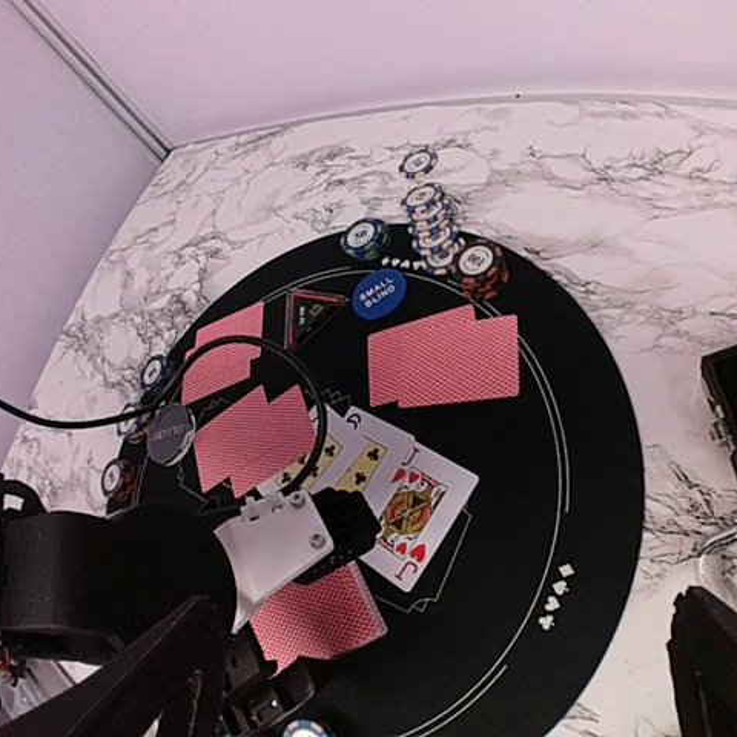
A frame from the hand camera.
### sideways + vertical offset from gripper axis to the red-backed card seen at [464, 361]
0.015m right, then 0.074m down.

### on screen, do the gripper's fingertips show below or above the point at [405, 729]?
Above.

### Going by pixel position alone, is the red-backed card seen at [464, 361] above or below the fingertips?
Above.

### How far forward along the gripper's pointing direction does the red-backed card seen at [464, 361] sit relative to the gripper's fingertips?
0.276m.

